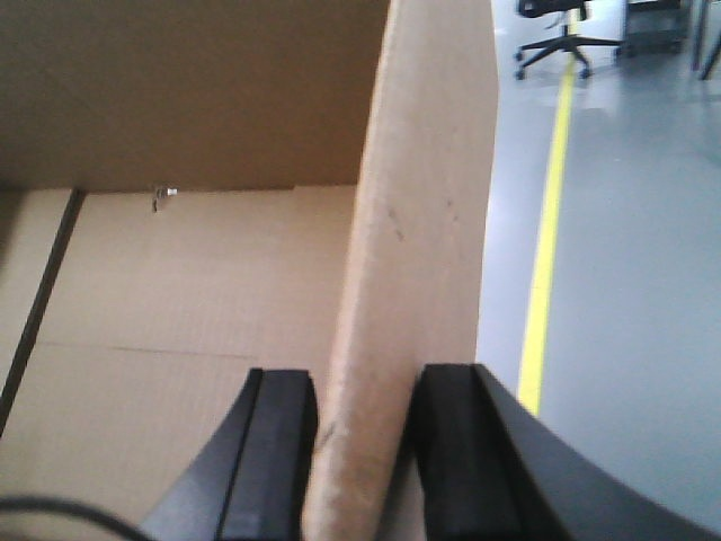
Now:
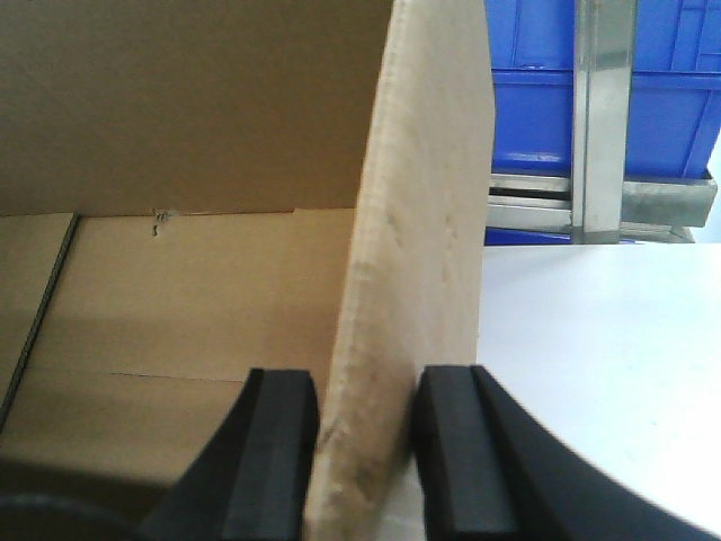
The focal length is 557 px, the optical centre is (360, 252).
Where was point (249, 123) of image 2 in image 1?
[256, 111]
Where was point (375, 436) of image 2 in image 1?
moved
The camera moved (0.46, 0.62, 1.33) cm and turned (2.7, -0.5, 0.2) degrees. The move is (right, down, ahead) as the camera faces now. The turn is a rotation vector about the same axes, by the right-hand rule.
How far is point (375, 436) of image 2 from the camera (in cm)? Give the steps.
In image 1: it moved, so can't triangulate
Depth by eye ≈ 8.9 cm
